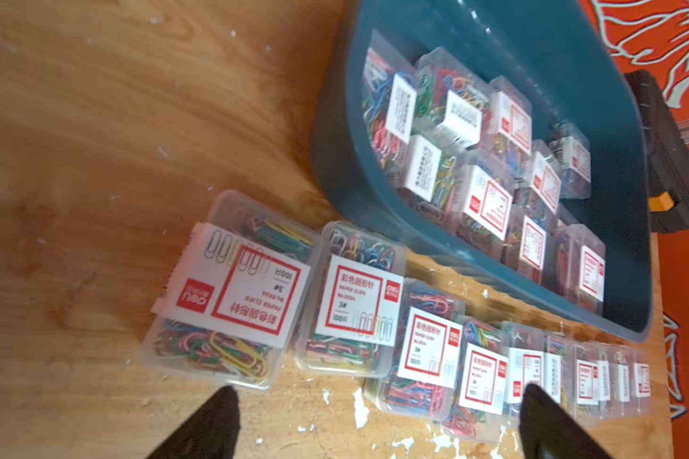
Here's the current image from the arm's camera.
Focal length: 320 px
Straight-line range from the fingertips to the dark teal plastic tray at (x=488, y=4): 310 millimetres.
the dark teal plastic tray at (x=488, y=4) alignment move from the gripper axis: 96 millimetres right; 122 millimetres up.
